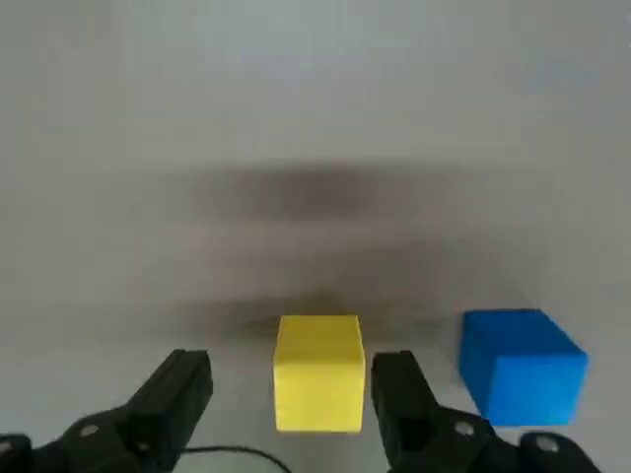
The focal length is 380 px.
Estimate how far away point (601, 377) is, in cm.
26.1
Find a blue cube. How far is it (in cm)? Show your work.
Position in the image: (523, 369)
Edges: (523, 310), (523, 425)
Apparent size = 425 - 310 = 115 px
Real size: about 6.5 cm
Depth = focal length * real size / apparent size = 380 * 6.5 / 115 = 21.5 cm
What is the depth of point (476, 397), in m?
0.225
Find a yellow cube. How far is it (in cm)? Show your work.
Position in the image: (318, 357)
Edges: (318, 316), (318, 431)
Apparent size = 431 - 316 = 115 px
Real size: about 6.3 cm
Depth = focal length * real size / apparent size = 380 * 6.3 / 115 = 20.8 cm
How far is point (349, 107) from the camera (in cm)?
20.0
